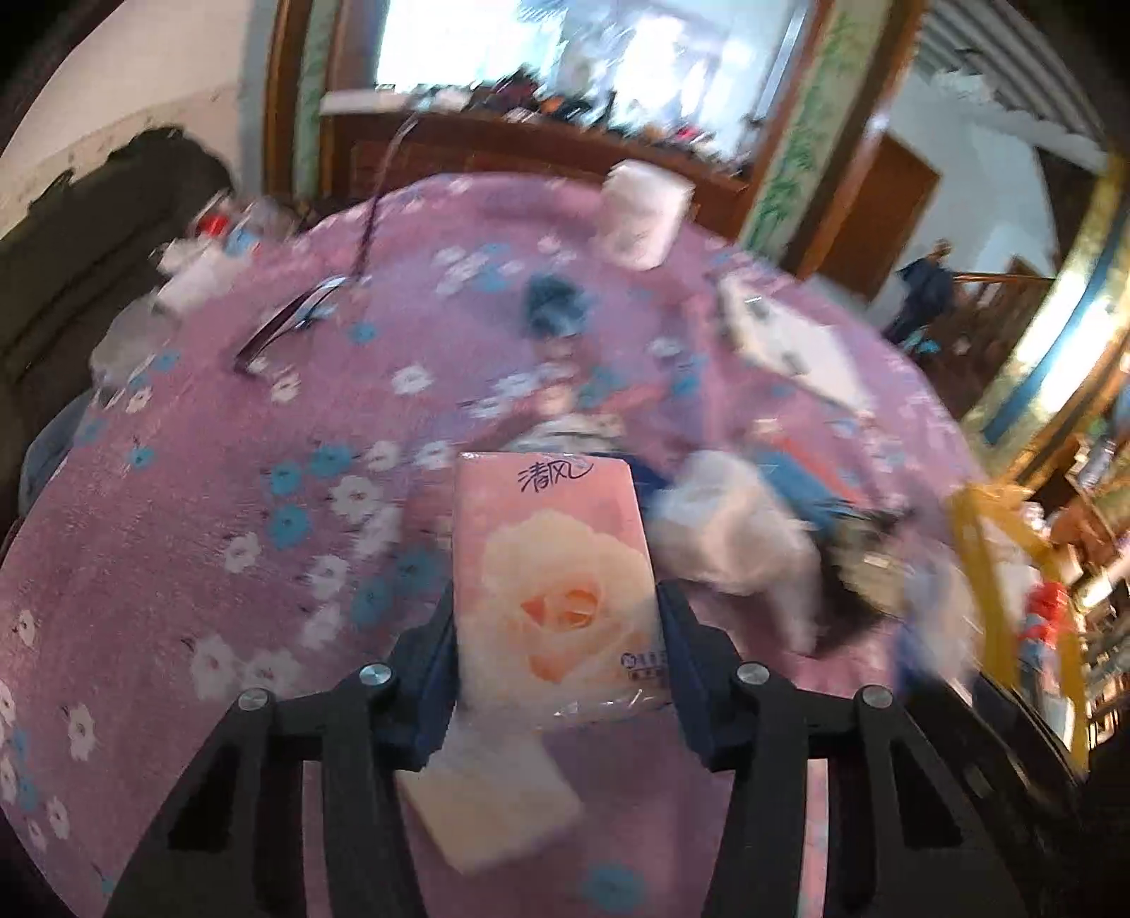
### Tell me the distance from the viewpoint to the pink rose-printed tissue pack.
around 10.5 centimetres

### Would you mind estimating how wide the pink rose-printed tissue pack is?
around 5.1 centimetres

